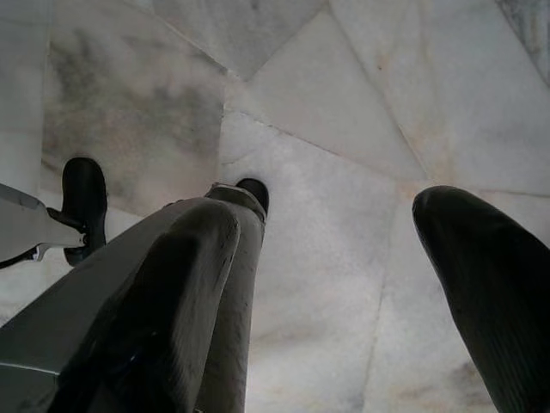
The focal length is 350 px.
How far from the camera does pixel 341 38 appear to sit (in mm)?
592

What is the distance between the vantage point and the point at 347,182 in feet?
2.039

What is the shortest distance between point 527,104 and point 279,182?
457mm

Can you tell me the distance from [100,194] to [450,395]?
0.760 metres

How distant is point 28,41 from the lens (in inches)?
23.10

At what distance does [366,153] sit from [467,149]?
0.180 metres

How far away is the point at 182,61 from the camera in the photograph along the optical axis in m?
0.592

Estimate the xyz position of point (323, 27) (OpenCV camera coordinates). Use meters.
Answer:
(0.081, -0.302, 0.589)

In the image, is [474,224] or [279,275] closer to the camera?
[474,224]

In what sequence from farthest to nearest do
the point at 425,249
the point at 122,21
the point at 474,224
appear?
1. the point at 122,21
2. the point at 425,249
3. the point at 474,224

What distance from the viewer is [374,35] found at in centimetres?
59.2

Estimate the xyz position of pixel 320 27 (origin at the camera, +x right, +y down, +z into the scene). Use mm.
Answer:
(76, -300, 589)

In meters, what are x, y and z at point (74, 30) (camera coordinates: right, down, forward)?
(-0.341, -0.295, 0.585)

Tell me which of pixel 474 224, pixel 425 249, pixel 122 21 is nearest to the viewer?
pixel 474 224

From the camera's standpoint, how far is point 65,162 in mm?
612

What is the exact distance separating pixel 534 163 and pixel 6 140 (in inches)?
36.88

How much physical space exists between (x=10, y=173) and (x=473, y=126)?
0.823 meters

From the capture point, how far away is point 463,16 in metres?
0.591

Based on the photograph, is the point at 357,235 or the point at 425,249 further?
the point at 357,235

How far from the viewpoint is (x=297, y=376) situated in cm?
66.9

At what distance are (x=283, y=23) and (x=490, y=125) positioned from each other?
1.323 feet

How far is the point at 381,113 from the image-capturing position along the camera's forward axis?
60.8 cm
